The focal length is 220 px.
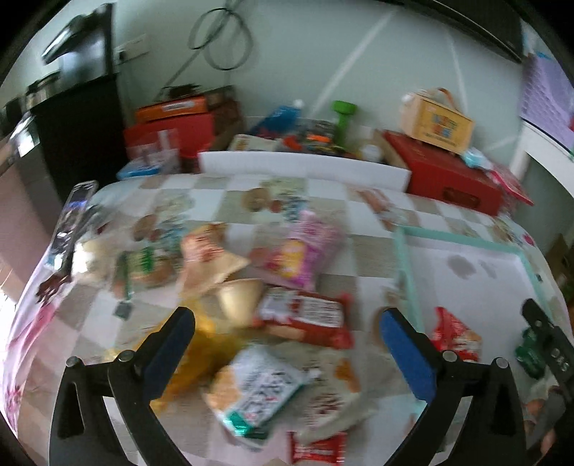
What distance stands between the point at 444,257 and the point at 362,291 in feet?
0.486

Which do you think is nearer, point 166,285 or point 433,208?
point 166,285

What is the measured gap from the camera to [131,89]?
503mm

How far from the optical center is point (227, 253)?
0.612 feet

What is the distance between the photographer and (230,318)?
7.06 inches

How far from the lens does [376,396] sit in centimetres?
14.4

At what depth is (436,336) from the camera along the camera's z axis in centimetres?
14.3

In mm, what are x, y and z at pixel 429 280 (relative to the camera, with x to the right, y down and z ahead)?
(175, 41, 227)

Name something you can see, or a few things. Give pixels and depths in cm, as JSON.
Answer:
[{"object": "pink bag", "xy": [305, 255], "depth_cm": 21.1}, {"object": "tan bag", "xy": [212, 258], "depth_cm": 18.3}, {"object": "red wrapper", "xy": [305, 317], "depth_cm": 16.5}, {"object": "white pouch", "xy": [262, 391], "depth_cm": 12.1}]

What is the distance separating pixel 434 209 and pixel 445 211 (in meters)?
0.028

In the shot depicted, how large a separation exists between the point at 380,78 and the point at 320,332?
2.219 feet

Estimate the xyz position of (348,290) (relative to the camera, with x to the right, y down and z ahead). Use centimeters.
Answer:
(6.6, 4.6, 22.3)

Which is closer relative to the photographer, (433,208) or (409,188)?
(433,208)

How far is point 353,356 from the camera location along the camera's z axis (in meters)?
0.172

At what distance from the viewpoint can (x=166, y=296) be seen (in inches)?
8.13

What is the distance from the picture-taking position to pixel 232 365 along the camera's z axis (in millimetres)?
138

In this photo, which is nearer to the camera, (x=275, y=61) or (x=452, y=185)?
(x=452, y=185)

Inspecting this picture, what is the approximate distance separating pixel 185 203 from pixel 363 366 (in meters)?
0.316
